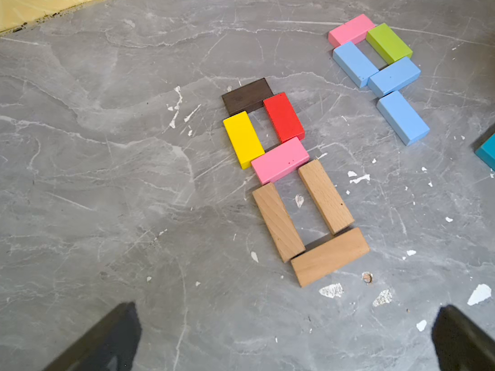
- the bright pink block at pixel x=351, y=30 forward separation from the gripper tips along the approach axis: 37.8 centimeters.
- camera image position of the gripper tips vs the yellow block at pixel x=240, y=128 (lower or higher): Lower.
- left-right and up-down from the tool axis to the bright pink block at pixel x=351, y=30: Right 9.8 centimeters, up 3.5 centimeters.
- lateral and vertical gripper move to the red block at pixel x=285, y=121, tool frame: Right 0.6 centimeters, down 4.7 centimeters.
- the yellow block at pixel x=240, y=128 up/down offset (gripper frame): Down 5.3 centimeters.
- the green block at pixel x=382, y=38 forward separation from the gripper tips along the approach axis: 36.0 centimeters.
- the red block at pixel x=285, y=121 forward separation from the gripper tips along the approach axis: 27.0 centimeters.
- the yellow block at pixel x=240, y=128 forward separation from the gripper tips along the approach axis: 26.5 centimeters.
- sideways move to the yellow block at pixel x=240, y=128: Left 4.7 centimeters.
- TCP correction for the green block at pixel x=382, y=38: Right 13.5 centimeters, up 2.8 centimeters.
